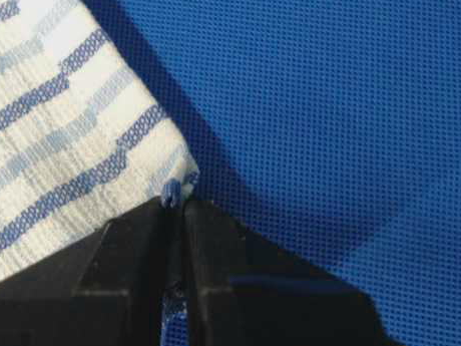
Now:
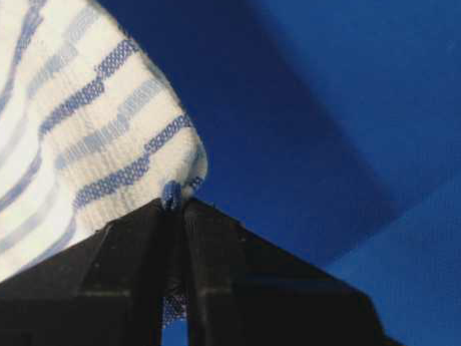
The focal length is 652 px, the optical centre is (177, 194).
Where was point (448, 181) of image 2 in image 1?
[455, 171]
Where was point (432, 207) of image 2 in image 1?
[436, 206]
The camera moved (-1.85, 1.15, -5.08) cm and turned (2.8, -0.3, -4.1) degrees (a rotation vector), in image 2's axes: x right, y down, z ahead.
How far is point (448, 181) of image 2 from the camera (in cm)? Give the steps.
Match in image 1: (455, 171)
Lens distortion: small
With the camera's turn undone = (455, 171) rotated by (-2.8, 0.3, 4.1) degrees = (459, 223)
Parallax in y = 223 - 181 = 42 px
Pixels from centre = 223 - 194 = 29 px
Depth = (focal length * move down - pixels from centre * move ahead) / parallax = (652 * 1.15 - 29 * (-5.08)) / 42 = (749.8 - (-147.32)) / 42 = 897.12 / 42 = 21.4 cm
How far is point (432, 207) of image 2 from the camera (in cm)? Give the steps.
Match in image 1: (436, 206)
Lens distortion: small
With the camera's turn undone = (436, 206) rotated by (-2.8, 0.3, 4.1) degrees = (438, 257)
Parallax in y = 257 - 207 = 50 px
Pixels from centre = 257 - 194 = 63 px
Depth = (focal length * move down - pixels from centre * move ahead) / parallax = (652 * 1.15 - 63 * (-5.08)) / 50 = (749.8 - (-320.04)) / 50 = 1069.84 / 50 = 21.4 cm
